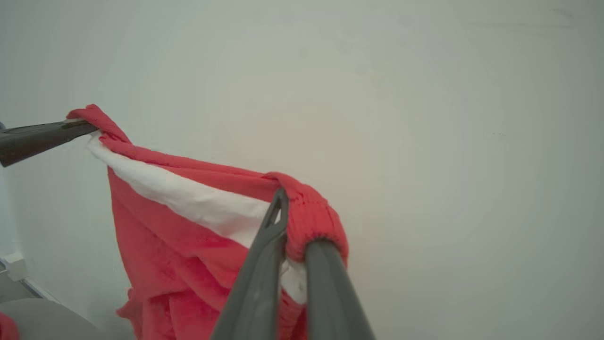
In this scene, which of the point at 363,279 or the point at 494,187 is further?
the point at 363,279

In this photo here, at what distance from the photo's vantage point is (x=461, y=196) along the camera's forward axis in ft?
0.891

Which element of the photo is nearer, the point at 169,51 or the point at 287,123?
the point at 287,123

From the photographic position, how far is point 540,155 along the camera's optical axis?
0.239 meters

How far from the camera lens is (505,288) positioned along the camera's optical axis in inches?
10.37

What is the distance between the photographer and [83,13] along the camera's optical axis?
0.479m

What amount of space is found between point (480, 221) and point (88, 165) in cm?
83.3

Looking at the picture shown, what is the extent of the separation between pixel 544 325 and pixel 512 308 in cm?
3.8

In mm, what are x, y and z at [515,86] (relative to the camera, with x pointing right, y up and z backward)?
(249, 120, -261)

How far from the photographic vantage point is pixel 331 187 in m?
0.334

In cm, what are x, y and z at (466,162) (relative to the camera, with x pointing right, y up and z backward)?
(19.0, 3.1, -26.7)

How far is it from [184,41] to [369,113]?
380 mm

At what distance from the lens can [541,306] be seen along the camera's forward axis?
25.0 centimetres

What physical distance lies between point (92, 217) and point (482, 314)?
88.1 centimetres

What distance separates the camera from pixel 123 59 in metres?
0.475

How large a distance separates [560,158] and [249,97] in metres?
0.420

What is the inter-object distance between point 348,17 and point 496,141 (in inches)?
10.16

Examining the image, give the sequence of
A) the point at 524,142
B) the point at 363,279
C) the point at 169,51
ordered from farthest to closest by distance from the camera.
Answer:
the point at 169,51, the point at 363,279, the point at 524,142

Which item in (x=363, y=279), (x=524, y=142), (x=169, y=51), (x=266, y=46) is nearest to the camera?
(x=524, y=142)

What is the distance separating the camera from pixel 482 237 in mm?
268

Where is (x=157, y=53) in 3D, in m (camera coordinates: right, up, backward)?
(-0.293, 0.273, -0.454)

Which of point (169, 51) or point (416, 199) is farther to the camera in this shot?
point (169, 51)

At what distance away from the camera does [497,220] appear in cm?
26.0
